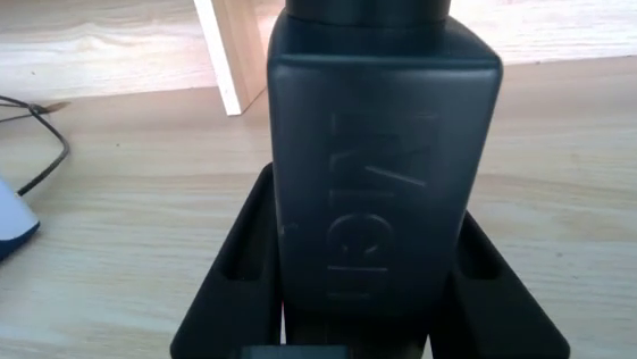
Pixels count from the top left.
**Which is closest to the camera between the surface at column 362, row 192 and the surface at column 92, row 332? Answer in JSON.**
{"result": "surface at column 362, row 192"}

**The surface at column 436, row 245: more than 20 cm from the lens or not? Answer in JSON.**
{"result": false}

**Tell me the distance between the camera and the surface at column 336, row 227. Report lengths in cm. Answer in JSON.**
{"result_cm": 7.1}

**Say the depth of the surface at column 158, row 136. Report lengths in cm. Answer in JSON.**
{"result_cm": 38.7}

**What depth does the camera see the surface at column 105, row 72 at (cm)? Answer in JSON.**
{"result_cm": 54.2}

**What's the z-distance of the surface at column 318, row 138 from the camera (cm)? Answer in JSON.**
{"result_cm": 6.1}

